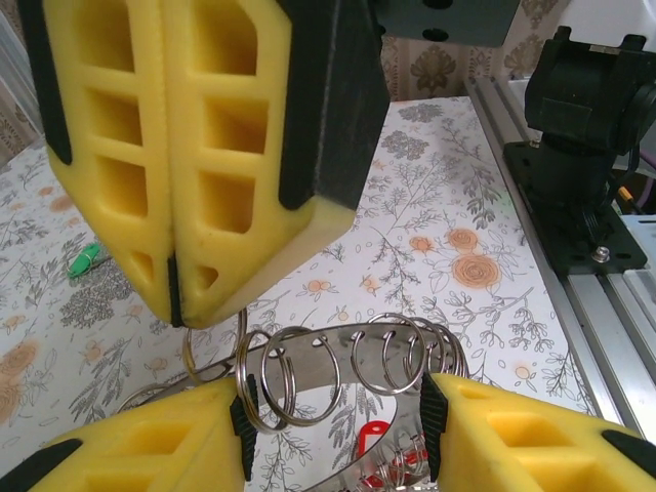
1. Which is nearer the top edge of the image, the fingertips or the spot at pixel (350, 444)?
the fingertips
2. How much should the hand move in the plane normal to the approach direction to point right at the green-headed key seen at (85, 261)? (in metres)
0.255 m left / 0.119 m down
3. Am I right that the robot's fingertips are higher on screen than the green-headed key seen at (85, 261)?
no
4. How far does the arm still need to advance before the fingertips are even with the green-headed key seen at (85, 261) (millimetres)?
~288 mm
